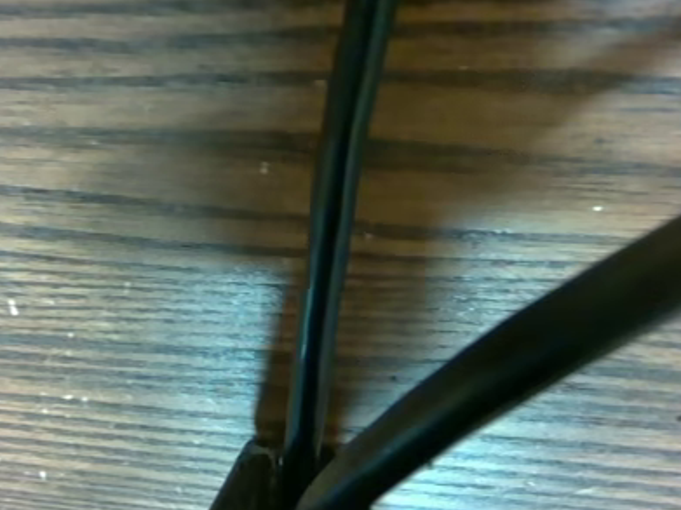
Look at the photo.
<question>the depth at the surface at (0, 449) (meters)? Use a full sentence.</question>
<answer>The z-distance from the camera to the surface at (0, 449) is 0.105 meters.</answer>
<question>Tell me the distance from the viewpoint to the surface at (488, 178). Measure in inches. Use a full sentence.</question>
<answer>Seen from the camera, the surface at (488, 178) lies at a depth of 2.7 inches.</answer>
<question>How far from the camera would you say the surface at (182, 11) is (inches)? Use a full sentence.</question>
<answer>The surface at (182, 11) lies at roughly 2.4 inches from the camera.</answer>
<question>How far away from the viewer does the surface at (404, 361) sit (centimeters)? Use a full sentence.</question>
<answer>The camera is separated from the surface at (404, 361) by 8.5 centimeters.</answer>
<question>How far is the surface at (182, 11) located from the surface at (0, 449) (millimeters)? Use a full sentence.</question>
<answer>The surface at (182, 11) and the surface at (0, 449) sit about 93 millimeters from each other.</answer>
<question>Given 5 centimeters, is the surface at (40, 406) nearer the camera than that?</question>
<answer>no</answer>
